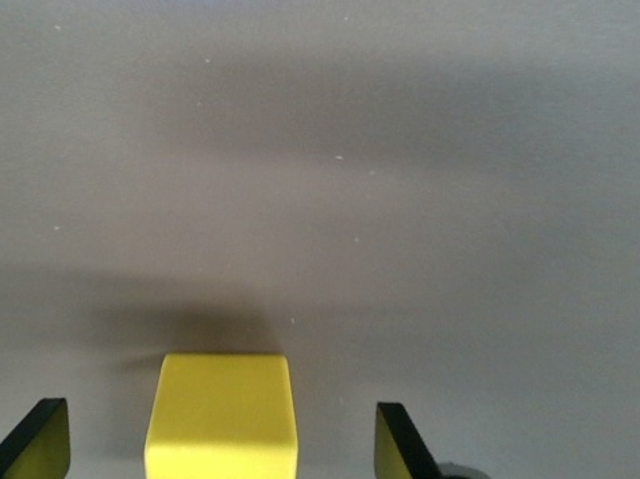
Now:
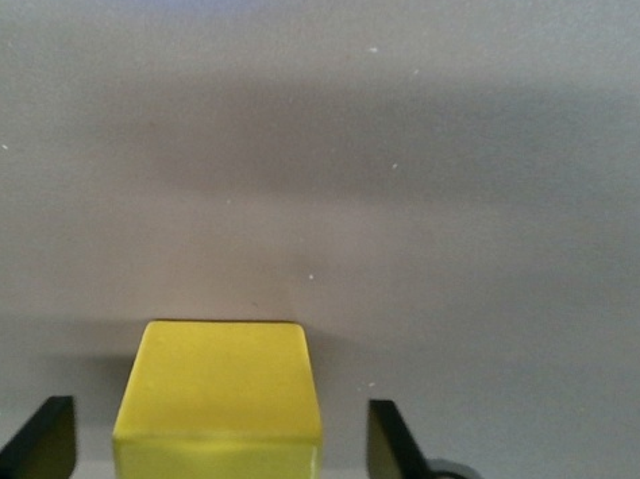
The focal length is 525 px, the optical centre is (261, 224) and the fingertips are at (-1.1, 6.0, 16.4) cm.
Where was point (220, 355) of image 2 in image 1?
[222, 383]
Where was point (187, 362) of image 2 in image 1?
[196, 390]
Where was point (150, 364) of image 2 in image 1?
[168, 392]
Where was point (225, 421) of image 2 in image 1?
[226, 441]
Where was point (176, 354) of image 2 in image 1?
[187, 383]
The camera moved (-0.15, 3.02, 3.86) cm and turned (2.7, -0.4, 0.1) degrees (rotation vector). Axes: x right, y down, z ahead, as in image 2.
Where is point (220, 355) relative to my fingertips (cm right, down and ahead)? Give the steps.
Same point in image 1: (222, 383)
Lens distortion: small
Corrected for the turn = (222, 383) rotated by (-2.7, 0.4, -0.1) degrees = (225, 410)
Shift in y = 410 - 355 = 55 px
Pixels from centre = 410 - 224 = 186 px
Depth = (focal length · move down - pixels from centre · move ahead) / shift = (525 · 3.02 - 186 · 3.86) / 55 = (1585.5 - 717.96) / 55 = 867.54 / 55 = 15.8 cm
Right of the camera = (x - centre x) · depth / focal length = (220 - 261) · 15.8 / 525 = -1.2 cm
Down from the camera = (y - centre y) · depth / focal length = (355 - 224) · 15.8 / 525 = 3.9 cm
From the fingertips = (right, down, depth) - fingertips = (-1.2, 3.9, 15.8) - (-1.1, 6.0, 16.4) = (-0.1, -2.1, -0.6) cm
Is that point where the fingertips would close? no
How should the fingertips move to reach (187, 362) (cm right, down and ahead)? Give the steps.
Same point in image 1: (196, 390)
Lens distortion: small
Corrected for the turn = (196, 390) rotated by (-2.7, 0.4, -0.1) degrees = (199, 418)
Shift in y = 418 - 362 = 56 px
Pixels from centre = 418 - 224 = 194 px
Depth = (focal length · move down - pixels from centre · move ahead) / shift = (525 · 3.02 - 194 · 3.86) / 56 = (1585.5 - 748.84) / 56 = 836.66 / 56 = 14.9 cm
Right of the camera = (x - centre x) · depth / focal length = (187 - 261) · 14.9 / 525 = -2.1 cm
Down from the camera = (y - centre y) · depth / focal length = (362 - 224) · 14.9 / 525 = 3.9 cm
From the fingertips = (right, down, depth) - fingertips = (-2.1, 3.9, 14.9) - (-1.1, 6.0, 16.4) = (-1.0, -2.1, -1.5) cm
Is that point where the fingertips would close? no
